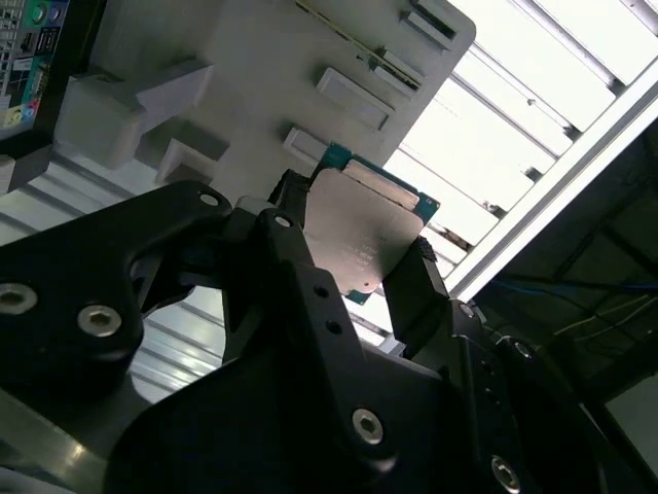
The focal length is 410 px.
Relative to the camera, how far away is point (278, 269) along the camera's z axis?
0.092 meters

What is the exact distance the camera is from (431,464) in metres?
0.070

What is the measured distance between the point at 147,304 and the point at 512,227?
0.320 metres

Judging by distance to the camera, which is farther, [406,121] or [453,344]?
[406,121]

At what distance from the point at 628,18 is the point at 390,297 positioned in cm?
27.6

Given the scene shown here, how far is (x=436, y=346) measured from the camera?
11.1 centimetres

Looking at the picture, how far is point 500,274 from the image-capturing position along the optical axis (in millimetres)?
1285

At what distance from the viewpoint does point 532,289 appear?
1297 mm

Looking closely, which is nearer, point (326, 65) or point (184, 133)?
point (326, 65)

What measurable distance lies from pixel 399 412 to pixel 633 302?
64.27 inches

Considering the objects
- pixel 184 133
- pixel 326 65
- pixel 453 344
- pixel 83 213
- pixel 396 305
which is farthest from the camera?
pixel 83 213

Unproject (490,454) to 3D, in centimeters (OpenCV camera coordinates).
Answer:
(2.8, 3.6, 6.9)

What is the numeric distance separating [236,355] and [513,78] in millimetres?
289

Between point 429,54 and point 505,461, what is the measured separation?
0.267 m

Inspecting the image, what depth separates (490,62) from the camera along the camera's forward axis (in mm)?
284

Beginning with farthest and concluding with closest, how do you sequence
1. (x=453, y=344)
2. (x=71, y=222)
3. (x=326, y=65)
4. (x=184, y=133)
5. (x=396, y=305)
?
(x=184, y=133)
(x=326, y=65)
(x=396, y=305)
(x=453, y=344)
(x=71, y=222)

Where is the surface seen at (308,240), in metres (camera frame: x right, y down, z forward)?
(-0.007, -0.001, 0.149)

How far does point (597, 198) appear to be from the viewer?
3.834 ft

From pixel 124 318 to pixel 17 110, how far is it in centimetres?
28.1

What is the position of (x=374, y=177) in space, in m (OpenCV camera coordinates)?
(0.016, -0.023, 0.139)

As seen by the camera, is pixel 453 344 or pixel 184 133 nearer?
pixel 453 344

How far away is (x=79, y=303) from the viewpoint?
0.064 meters

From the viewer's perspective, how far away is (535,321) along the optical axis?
1378 mm
